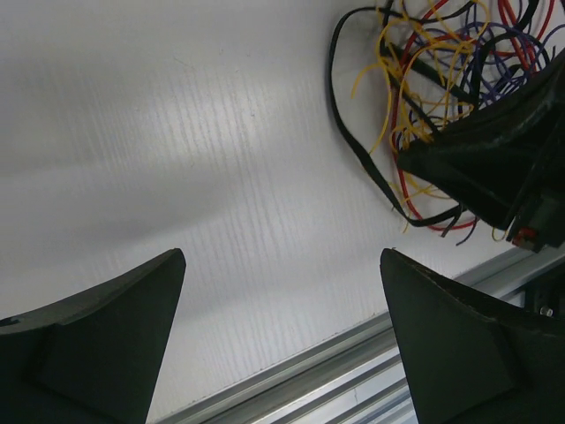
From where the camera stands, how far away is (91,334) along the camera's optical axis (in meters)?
0.081

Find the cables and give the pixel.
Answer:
(441,79)

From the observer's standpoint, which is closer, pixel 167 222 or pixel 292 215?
pixel 167 222

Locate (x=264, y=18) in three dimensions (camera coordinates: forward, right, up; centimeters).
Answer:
(19.5, -0.4, 11.6)

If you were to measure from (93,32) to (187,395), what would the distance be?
224 mm

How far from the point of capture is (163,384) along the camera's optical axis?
0.227m

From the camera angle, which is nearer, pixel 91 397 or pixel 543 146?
pixel 91 397

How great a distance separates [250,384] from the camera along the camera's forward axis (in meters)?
0.253

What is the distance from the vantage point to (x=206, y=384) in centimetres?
23.9

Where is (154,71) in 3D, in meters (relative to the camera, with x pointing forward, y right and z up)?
(0.182, -0.061, 0.079)

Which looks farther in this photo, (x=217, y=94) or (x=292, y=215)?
(x=292, y=215)

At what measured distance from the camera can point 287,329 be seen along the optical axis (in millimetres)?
252

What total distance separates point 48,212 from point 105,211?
0.027 m

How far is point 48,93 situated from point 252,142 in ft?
0.348

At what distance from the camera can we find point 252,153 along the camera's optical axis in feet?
0.692

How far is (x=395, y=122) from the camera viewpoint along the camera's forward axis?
0.241m

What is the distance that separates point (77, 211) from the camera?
184mm

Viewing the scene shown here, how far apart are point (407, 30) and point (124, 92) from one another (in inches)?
7.36
